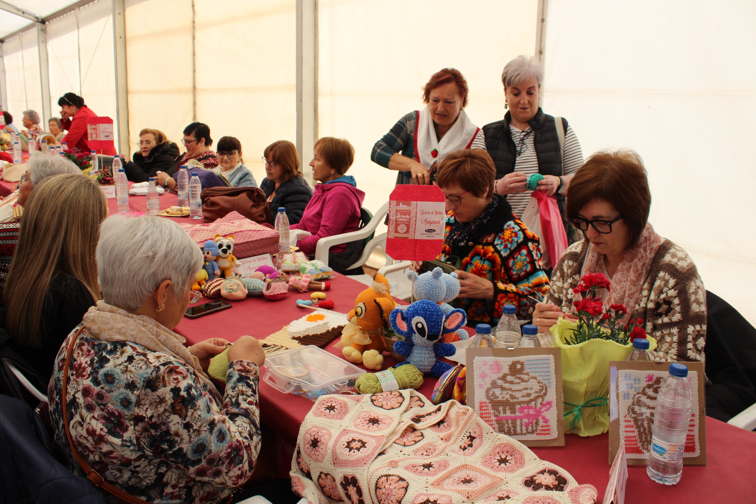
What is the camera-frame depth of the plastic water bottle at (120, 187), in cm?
424.2
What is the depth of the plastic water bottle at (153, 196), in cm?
418.0
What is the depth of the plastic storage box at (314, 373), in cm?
163.4
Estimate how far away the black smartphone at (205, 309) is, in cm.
226.6
